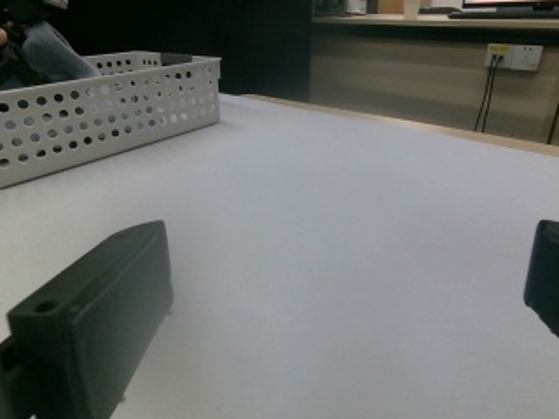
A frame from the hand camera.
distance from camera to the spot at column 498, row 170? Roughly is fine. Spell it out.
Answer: thirty-five centimetres
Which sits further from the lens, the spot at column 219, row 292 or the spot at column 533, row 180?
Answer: the spot at column 533, row 180
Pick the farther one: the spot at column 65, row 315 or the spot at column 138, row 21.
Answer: the spot at column 138, row 21
